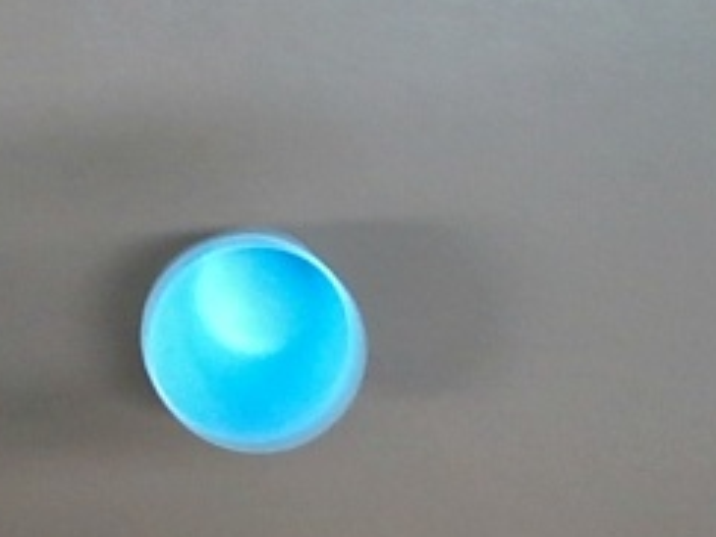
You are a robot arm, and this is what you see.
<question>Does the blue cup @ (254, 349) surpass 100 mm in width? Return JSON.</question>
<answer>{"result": false}</answer>
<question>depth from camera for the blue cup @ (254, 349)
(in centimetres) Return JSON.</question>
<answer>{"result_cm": 45.2}</answer>
